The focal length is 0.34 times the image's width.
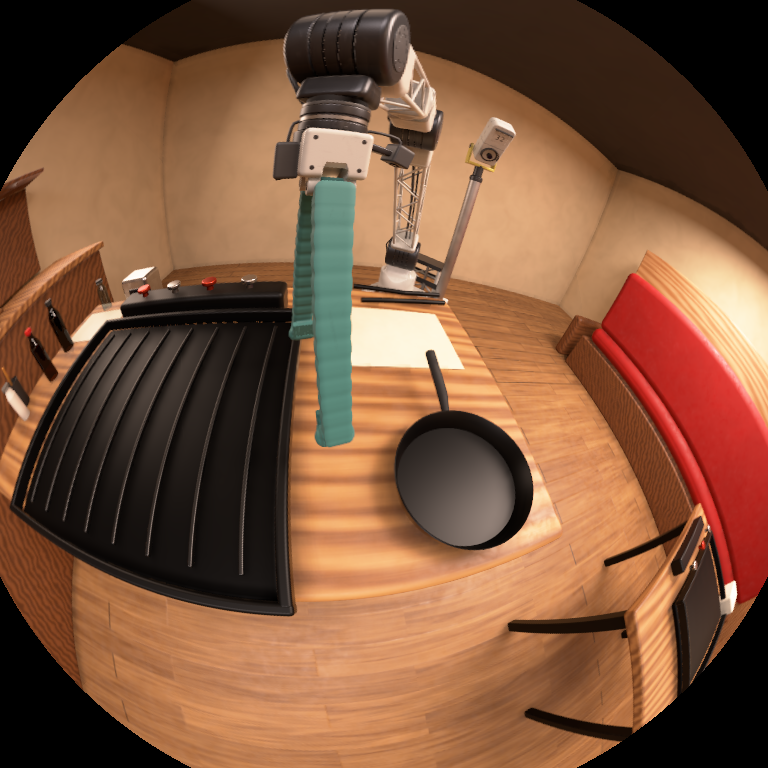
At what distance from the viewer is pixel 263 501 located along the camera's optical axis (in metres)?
0.313

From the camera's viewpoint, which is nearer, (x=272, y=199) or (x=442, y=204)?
(x=272, y=199)

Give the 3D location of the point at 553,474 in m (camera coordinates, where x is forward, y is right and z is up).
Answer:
(1.323, 1.070, -0.571)

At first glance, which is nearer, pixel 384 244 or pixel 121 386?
pixel 121 386

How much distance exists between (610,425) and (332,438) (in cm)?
261.8

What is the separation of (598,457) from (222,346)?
7.718 ft

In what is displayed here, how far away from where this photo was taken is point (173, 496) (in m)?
0.273

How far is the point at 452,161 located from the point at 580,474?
321.5 centimetres

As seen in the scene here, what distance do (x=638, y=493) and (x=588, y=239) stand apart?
375.6 centimetres

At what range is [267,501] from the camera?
1.033 ft

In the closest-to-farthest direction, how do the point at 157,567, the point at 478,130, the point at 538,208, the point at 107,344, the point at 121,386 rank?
1. the point at 157,567
2. the point at 121,386
3. the point at 107,344
4. the point at 478,130
5. the point at 538,208

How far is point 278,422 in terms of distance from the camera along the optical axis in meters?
0.410

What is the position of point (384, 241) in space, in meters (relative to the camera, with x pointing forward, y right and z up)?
(2.732, 0.006, 1.676)

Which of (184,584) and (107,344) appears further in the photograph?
(107,344)

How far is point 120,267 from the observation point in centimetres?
133.7

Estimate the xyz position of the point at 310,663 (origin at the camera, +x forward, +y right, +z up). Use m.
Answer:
(0.527, -0.274, -1.042)

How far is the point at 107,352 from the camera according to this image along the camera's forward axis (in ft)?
1.341

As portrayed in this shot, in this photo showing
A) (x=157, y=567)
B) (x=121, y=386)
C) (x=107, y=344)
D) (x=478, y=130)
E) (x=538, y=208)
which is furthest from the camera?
(x=538, y=208)

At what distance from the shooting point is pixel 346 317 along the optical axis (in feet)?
0.730

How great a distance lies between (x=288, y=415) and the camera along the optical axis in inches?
15.17

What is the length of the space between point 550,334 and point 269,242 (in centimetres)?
355.0

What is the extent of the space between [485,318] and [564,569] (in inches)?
93.24

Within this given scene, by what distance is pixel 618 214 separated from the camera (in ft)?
6.946
